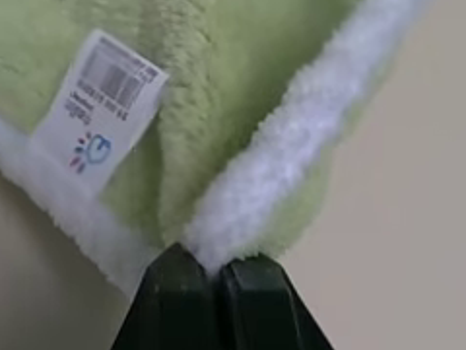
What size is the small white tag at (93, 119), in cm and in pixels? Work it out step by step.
Actual size ≈ 3.0 cm
Edge pixels: (61, 175), (134, 53)
Size in pixels = √((134 - 61)² + (175 - 53)²) = 142 px
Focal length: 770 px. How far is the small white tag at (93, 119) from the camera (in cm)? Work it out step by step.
Depth = focal length × actual size / size in pixels = 770 × 3.0 / 142 = 16.3 cm
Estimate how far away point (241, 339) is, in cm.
9.0
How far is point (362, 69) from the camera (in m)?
0.136
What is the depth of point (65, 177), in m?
0.158
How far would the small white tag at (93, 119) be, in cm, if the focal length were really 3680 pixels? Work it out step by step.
Depth = focal length × actual size / size in pixels = 3680 × 3.0 / 142 = 77.7 cm
